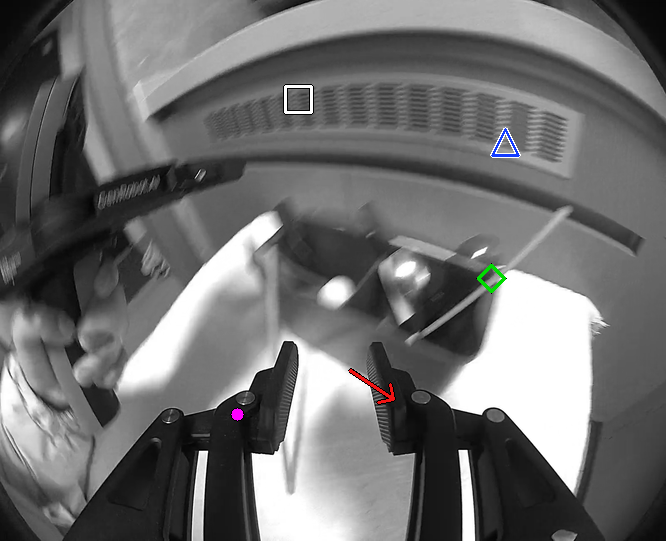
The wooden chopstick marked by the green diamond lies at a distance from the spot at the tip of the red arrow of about 11.6 centimeters.
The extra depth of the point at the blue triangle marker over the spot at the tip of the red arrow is 12.0 centimeters.
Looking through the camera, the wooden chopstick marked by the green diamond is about 14.7 centimeters away.
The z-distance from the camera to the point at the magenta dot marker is 6.9 centimeters.
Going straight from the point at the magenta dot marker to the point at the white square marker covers 36.8 centimeters.
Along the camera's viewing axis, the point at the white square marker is 28.8 centimeters out.
